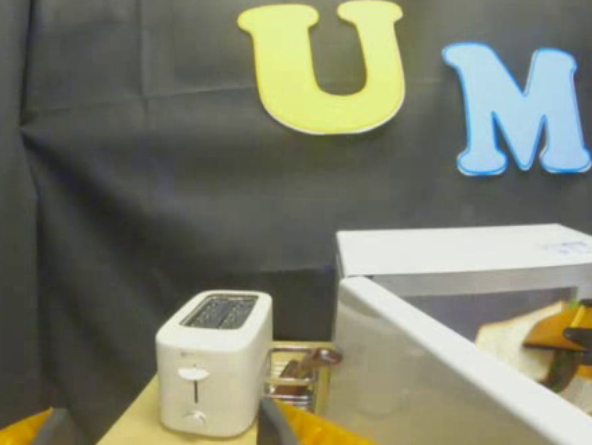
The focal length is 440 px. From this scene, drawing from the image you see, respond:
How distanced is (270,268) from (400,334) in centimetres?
55.8

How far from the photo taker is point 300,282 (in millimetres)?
926

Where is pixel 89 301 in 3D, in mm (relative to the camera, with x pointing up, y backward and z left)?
(-216, -898, 471)

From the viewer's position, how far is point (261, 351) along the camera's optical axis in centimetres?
58.3

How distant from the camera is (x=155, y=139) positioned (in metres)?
0.860

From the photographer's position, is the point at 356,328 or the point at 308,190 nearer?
the point at 356,328

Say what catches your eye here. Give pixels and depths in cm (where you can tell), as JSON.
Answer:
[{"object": "small wire basket", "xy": [293, 377]}, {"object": "white toaster", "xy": [215, 360], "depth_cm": 51.8}, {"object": "sandwich", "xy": [522, 326]}]

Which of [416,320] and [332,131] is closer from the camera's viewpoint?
[416,320]

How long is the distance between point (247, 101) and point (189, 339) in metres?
0.580

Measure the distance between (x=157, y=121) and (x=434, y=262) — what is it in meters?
0.644

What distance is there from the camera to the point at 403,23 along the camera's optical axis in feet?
2.898

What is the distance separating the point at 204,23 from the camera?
86.6cm

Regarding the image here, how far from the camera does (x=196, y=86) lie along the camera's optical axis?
2.838ft

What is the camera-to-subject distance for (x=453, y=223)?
0.933 m

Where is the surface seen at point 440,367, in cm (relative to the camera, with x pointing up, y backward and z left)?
(-12.5, -31.3, -12.3)

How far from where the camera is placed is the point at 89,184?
85.9 centimetres

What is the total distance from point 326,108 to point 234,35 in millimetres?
275

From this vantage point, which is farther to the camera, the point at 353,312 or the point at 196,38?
the point at 196,38
